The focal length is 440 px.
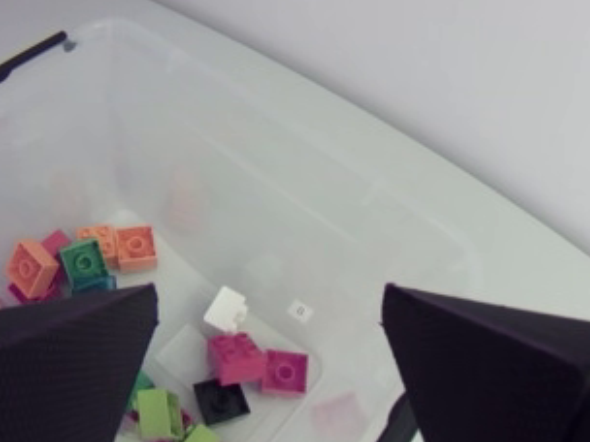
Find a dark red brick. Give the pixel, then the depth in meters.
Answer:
(286, 373), 0.305 meters

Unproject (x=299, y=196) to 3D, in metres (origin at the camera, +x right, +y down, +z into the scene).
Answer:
(0.003, -0.014, 0.247)

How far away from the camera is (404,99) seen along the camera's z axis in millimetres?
499

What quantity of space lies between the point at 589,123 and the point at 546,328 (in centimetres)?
43.1

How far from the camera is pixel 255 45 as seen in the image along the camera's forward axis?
56.3 centimetres

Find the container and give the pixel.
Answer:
[313, 173]

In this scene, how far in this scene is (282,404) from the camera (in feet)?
1.030

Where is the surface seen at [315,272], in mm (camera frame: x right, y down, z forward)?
(13, 32, 275)

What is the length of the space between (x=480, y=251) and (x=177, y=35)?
0.465 meters

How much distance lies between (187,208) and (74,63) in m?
0.132

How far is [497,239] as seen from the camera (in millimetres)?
450

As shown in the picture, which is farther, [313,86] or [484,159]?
[313,86]

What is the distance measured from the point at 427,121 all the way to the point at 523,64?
14.1 centimetres

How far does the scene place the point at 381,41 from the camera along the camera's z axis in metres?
0.464

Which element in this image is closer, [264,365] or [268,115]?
[268,115]

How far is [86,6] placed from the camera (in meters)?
0.555

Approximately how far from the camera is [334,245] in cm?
25.2

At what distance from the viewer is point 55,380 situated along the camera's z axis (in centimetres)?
6.4

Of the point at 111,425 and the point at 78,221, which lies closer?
the point at 111,425
